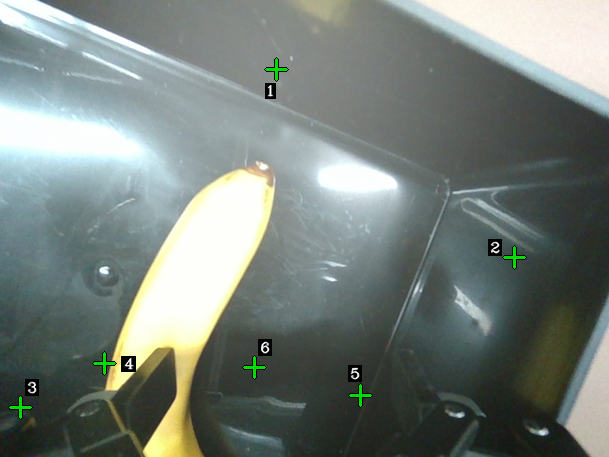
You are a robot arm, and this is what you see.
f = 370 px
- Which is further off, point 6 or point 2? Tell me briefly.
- Of point 6 and point 2, the one with the larger depth is point 6.
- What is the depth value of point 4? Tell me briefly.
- The distance from the camera to point 4 is 182 mm.
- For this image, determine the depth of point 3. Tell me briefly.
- Point 3 sits 178 mm from the camera.
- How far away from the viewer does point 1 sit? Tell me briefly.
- The distance between the lens and point 1 is 149 mm.
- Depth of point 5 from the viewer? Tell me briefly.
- From the viewpoint of this photo, point 5 is 201 mm away.
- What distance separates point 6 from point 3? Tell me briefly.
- Point 3 lies at a distance from point 6 of about 114 mm.
